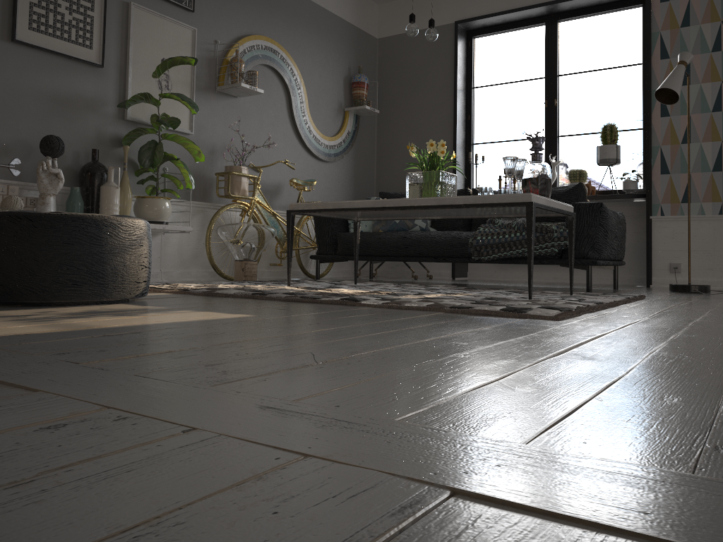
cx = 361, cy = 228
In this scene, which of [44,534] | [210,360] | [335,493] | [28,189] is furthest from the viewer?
[28,189]

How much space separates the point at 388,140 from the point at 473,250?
2.74 meters

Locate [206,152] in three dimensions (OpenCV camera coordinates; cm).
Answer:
(-119, -59, 479)

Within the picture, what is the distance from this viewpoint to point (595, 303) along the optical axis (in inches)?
104

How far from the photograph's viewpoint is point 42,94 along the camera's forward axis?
3718mm

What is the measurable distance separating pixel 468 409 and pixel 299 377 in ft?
1.02

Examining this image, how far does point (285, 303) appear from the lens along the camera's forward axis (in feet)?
8.65

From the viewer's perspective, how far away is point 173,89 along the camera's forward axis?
14.8ft

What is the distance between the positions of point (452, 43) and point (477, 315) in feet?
15.5

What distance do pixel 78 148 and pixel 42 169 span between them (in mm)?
407

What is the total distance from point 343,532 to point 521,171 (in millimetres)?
3019

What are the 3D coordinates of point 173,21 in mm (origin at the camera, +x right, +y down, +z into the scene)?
(-1358, -1494, 4510)

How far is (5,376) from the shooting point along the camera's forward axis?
964mm

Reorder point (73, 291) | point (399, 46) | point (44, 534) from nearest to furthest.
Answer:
point (44, 534)
point (73, 291)
point (399, 46)

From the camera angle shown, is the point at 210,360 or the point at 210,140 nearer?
the point at 210,360

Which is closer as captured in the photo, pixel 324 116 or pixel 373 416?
pixel 373 416

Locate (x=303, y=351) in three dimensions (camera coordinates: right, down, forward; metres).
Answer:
(-0.12, 0.25, 1.29)

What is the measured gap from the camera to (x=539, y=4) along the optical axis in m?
5.87

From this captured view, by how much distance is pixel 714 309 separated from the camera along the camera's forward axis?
2752mm

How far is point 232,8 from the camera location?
504cm

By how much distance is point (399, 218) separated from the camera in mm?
4031

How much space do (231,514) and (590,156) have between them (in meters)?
37.8

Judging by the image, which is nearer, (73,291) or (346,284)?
(73,291)
